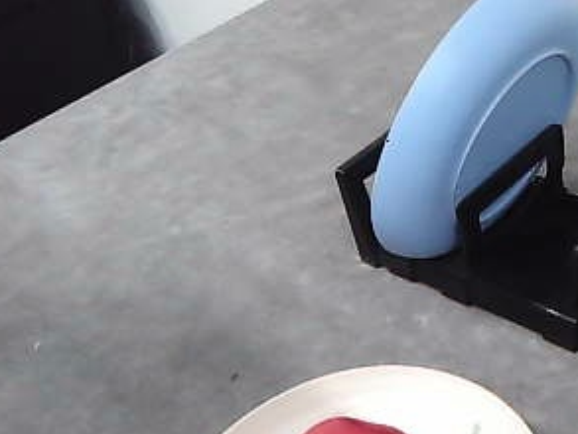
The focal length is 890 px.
The 3D distance between point <227, 26> and point <233, 237> comes to forty-one centimetres.
The z-distance from the camera to point <227, 26> is one hundred four centimetres.
Between point <358, 271> and point <95, 68>, the one closer to the camera is point <358, 271>.
